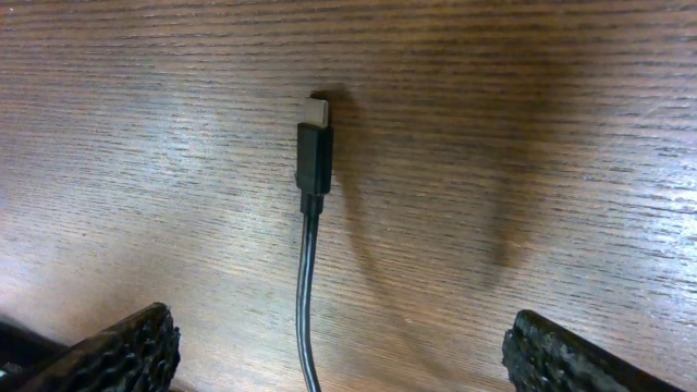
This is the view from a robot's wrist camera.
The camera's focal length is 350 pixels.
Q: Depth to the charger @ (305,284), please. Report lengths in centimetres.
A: Roughly 11.1 cm.
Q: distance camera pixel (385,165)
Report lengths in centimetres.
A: Looks like 9.7 cm.
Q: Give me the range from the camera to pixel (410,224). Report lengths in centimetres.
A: Maybe 10.4 cm.
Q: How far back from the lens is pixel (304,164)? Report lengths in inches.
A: 3.8 in, roughly.
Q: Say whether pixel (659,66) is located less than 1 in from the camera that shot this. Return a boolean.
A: False
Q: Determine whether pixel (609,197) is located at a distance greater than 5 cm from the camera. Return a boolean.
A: True
